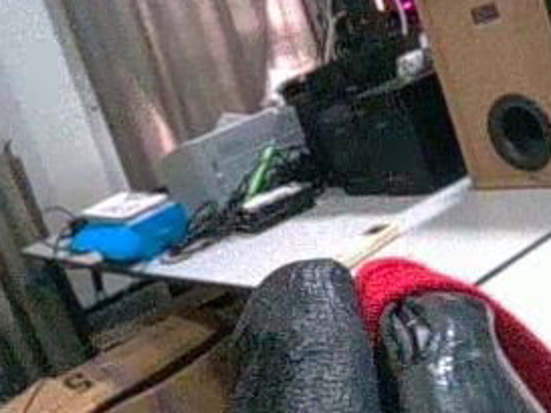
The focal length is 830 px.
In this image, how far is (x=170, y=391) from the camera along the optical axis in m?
1.310

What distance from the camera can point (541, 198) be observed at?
1.030 m

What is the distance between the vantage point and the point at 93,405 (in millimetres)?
1309

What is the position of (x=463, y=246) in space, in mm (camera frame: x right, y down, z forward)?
(223, 49, 967)

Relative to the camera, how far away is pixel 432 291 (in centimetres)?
8.3

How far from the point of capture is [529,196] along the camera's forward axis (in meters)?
1.055

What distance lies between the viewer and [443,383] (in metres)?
0.069

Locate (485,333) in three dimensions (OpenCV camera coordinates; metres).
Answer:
(0.020, 0.012, 0.077)

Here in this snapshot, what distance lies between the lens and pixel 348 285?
8.8 cm

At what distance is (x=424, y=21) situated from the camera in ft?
3.693

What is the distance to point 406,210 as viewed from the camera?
3.920ft
